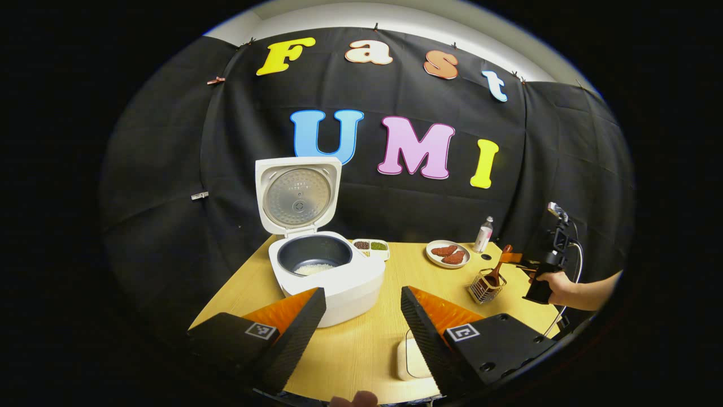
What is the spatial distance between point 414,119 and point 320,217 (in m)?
0.644

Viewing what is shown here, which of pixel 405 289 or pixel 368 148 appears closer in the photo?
pixel 405 289

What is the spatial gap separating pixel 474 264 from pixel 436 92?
3.063 feet

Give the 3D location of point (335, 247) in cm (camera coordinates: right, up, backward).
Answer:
(-8.4, -14.5, -55.0)

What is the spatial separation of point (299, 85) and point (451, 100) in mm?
757

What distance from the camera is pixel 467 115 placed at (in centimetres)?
70.2

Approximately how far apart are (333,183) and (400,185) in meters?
0.406

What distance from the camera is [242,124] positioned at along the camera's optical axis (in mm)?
670

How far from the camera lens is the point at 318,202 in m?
0.549

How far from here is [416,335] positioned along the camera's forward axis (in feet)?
0.298

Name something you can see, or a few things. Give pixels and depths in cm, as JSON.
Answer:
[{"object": "holder", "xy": [486, 285], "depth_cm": 40.2}, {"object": "cooker", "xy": [328, 273], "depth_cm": 34.7}]

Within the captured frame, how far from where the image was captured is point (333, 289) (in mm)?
308

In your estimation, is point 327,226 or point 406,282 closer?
point 406,282

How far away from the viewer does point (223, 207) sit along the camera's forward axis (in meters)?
0.785

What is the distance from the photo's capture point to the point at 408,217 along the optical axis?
893mm

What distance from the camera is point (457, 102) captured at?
676 mm

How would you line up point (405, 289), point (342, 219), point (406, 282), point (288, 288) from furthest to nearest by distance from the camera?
point (342, 219) → point (406, 282) → point (288, 288) → point (405, 289)

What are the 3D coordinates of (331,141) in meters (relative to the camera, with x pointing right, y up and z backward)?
(-0.138, 0.336, -0.759)
